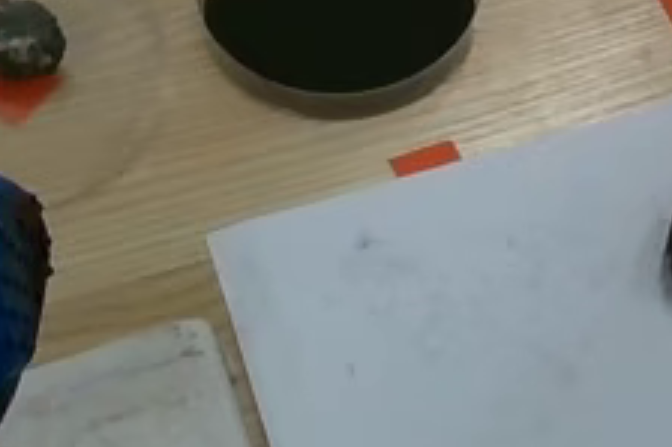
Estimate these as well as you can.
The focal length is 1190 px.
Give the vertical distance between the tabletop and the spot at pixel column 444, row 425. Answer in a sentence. Its height is 0.0 centimeters.
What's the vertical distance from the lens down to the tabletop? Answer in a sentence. The camera is at 29.2 centimeters.
